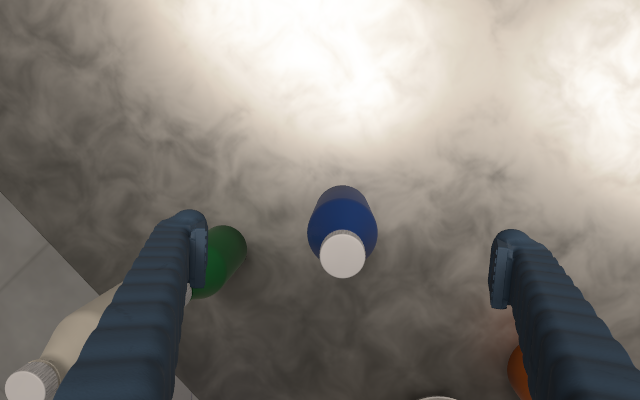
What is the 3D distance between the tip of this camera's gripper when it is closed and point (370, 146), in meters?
0.248

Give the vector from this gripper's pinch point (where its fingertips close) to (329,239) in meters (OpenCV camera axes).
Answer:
(-0.012, -0.008, 0.014)

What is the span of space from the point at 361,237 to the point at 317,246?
4.1 centimetres

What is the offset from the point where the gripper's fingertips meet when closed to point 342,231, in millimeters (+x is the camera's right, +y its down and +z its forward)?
(-2, -13, 21)

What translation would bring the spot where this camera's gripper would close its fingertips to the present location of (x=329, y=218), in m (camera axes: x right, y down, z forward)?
(-0.011, -0.021, 0.067)

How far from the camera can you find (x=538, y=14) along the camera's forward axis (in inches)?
19.45

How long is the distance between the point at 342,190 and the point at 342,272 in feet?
0.520

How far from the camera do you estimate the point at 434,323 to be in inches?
21.49

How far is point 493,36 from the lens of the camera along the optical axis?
0.499 metres

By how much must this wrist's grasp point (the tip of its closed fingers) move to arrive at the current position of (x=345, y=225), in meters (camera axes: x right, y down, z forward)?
(0.002, -0.016, 0.051)

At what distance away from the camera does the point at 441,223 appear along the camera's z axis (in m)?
0.530

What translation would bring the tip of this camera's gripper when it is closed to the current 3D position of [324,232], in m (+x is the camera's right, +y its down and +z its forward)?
(-0.015, -0.010, 0.056)

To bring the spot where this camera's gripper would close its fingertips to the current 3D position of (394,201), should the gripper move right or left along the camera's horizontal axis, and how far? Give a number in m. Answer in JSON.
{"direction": "right", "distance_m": 0.073}

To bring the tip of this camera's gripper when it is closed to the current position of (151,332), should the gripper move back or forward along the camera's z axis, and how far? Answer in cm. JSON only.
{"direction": "back", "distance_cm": 17.9}

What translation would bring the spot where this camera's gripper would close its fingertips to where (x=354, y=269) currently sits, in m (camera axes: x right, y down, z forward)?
(0.007, 0.015, 0.016)

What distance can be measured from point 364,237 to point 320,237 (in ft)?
0.120

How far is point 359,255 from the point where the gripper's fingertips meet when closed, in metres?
0.018

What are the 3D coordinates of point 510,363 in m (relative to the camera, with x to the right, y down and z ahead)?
(0.236, 0.203, 0.534)

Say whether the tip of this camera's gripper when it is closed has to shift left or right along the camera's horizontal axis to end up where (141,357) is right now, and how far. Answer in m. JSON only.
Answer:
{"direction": "left", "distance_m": 0.064}

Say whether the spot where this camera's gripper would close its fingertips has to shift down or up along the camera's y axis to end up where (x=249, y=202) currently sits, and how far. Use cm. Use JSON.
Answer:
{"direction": "up", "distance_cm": 3.3}
